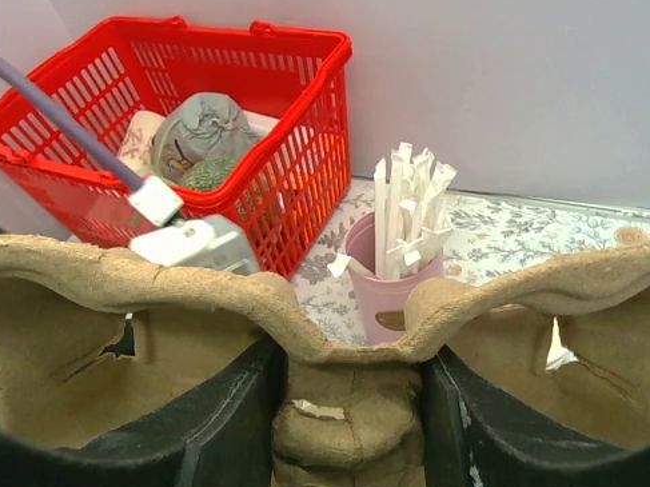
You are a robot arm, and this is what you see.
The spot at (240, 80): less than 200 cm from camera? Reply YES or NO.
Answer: YES
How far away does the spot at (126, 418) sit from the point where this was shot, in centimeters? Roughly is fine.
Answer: It's roughly 15 cm from the lens.
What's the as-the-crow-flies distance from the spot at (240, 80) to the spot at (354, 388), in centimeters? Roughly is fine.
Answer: About 76 cm.
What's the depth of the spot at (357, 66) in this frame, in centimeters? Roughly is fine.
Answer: 73 cm or so.
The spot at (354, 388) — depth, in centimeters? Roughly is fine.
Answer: The camera is 12 cm from the spot at (354, 388).
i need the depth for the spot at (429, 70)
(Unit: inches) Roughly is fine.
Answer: Roughly 27 in.
